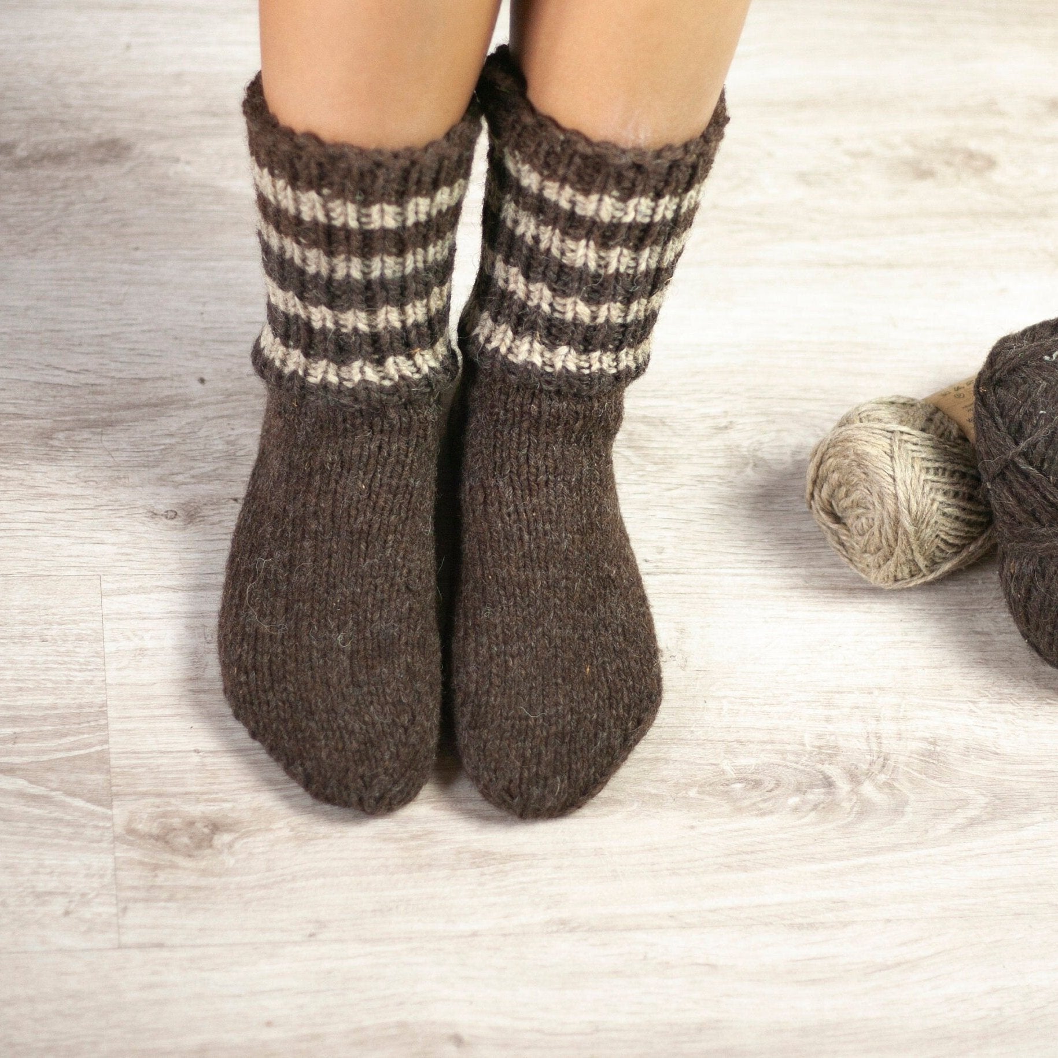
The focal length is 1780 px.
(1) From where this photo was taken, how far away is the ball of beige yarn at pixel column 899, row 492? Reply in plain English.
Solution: 81.9 centimetres.
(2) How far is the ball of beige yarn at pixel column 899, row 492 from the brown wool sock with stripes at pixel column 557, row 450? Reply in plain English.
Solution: I'd say 16.5 centimetres.
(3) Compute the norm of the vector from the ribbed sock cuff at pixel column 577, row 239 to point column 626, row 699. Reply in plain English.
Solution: 20.4 centimetres
